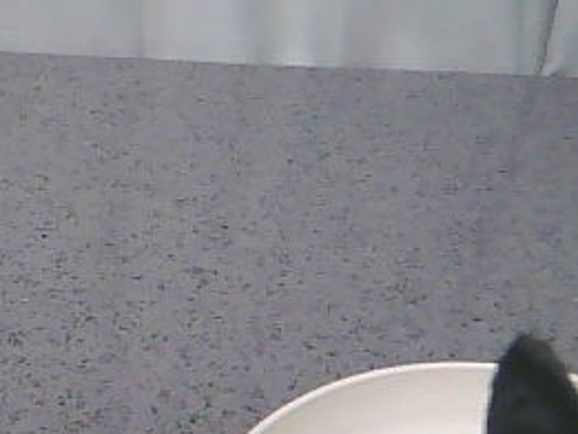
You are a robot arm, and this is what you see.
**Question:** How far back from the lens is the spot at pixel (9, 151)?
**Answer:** Roughly 23 inches.

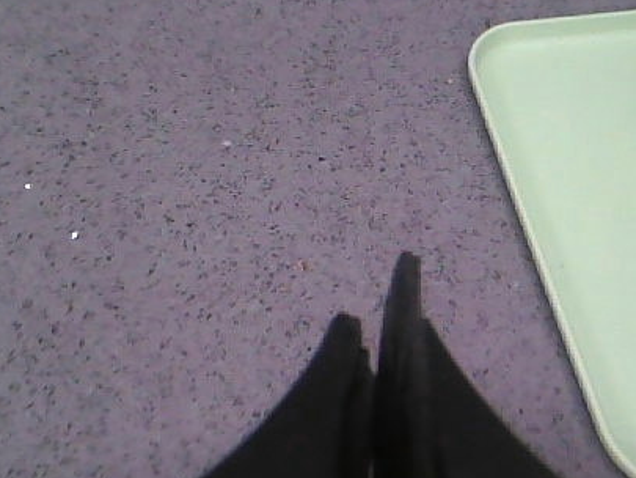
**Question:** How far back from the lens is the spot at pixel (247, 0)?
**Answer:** Roughly 18 inches.

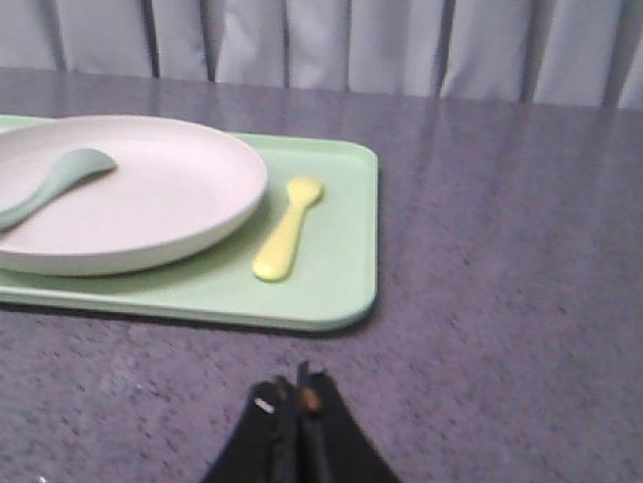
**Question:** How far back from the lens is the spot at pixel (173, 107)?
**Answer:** Roughly 27 inches.

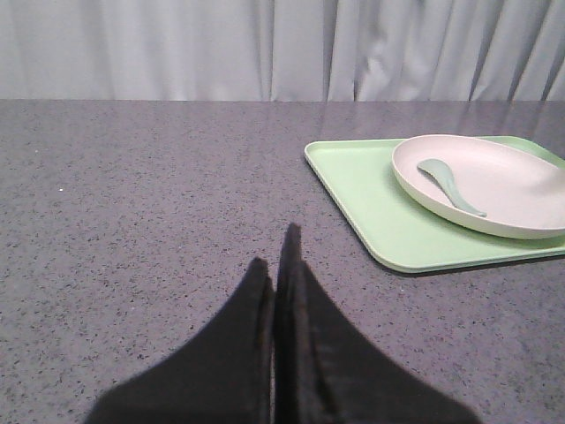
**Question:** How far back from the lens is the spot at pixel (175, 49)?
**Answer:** Roughly 27 inches.

